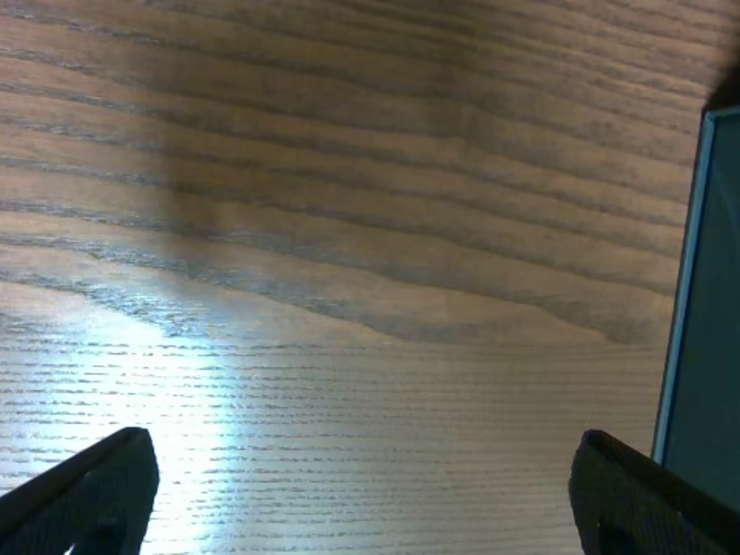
From the viewpoint of this photo, the point at (193, 199) is 150 millimeters away.
As far as I can tell, the point at (472, 184) is 169 millimeters from the camera.
Ranking the point at (319, 124) and the point at (512, 366) by depth, the farther comes out as the point at (512, 366).
Given the point at (102, 413) and the point at (375, 470), the farther one from the lens is the point at (375, 470).
Looking through the camera, the point at (381, 279) is about 168 millimeters away.
